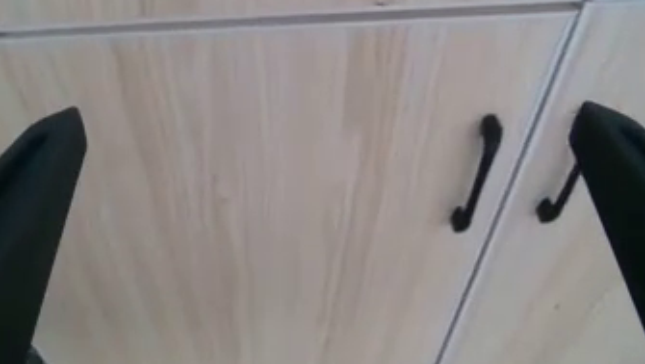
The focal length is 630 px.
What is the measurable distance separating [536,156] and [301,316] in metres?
0.300

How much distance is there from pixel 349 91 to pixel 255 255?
206 millimetres

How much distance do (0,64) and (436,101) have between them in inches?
11.46

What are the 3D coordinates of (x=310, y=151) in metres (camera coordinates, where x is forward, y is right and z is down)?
(0.463, -0.009, -0.023)

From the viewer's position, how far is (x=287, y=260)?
22.68 inches

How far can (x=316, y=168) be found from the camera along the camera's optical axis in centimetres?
47.9

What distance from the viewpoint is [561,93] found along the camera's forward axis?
0.438 metres

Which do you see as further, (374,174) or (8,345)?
(374,174)

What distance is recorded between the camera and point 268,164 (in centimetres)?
47.0

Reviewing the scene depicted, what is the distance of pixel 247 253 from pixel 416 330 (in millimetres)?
248

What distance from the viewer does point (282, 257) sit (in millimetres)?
570

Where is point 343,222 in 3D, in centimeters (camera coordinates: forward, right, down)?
(53.6, 1.7, 3.4)

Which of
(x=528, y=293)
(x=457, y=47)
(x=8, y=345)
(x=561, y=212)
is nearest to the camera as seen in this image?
(x=8, y=345)

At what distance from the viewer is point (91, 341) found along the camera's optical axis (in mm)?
663

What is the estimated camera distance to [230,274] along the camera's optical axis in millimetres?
586

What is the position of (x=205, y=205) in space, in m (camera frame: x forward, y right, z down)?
(0.505, -0.095, 0.018)

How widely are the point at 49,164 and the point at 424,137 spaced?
0.383 meters

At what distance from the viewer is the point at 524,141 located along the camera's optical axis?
472 millimetres

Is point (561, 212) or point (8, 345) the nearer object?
point (8, 345)

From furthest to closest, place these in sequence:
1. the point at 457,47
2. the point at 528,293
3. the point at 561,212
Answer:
the point at 528,293 → the point at 561,212 → the point at 457,47

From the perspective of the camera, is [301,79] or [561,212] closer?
[301,79]

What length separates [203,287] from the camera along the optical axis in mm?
601

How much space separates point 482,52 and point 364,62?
0.076 meters
